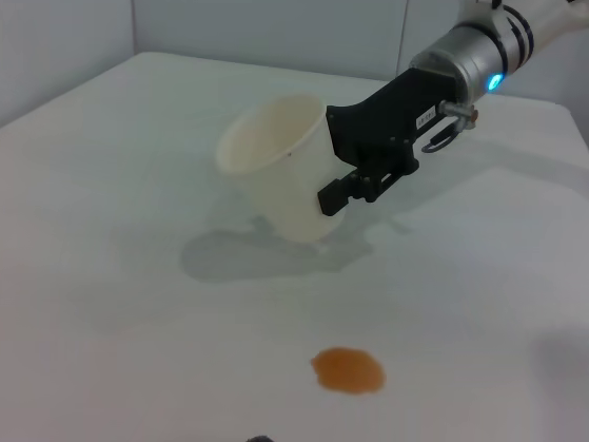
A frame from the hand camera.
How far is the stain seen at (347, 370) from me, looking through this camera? Approx. 0.368 m
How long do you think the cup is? Approx. 0.098 m
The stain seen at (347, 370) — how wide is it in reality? Approx. 0.040 m
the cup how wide Approx. 0.066 m
